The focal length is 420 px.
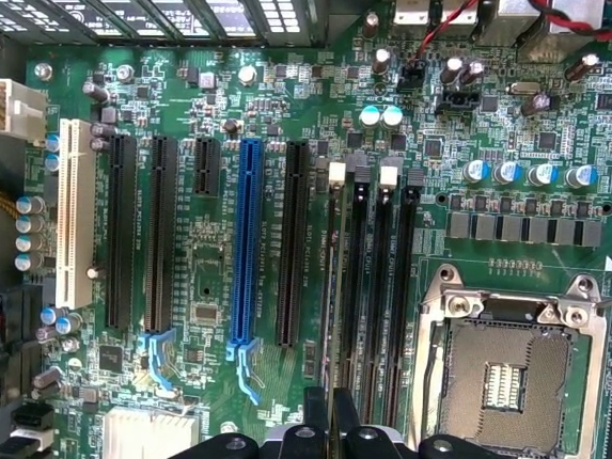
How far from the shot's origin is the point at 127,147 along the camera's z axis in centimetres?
19.0

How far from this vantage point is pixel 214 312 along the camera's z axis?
0.196 metres

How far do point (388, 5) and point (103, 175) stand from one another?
149mm

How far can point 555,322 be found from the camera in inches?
7.07

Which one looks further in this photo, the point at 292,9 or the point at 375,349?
the point at 375,349

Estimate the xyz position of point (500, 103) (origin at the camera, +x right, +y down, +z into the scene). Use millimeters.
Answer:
(82, -53, 180)

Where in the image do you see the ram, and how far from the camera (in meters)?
(339, 301), 0.188 meters

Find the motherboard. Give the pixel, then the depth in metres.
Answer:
(210, 270), 0.196 metres

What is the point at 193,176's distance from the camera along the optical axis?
0.187 meters

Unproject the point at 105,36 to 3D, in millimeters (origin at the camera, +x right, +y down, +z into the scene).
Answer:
(-91, -88, 190)

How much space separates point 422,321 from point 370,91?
104mm

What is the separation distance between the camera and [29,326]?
194 millimetres

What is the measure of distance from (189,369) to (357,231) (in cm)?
10.4

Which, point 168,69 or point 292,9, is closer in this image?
point 292,9

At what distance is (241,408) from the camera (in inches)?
7.72

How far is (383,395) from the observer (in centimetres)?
18.7

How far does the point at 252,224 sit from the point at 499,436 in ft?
0.469

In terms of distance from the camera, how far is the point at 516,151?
180 millimetres

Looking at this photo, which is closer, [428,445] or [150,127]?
[428,445]
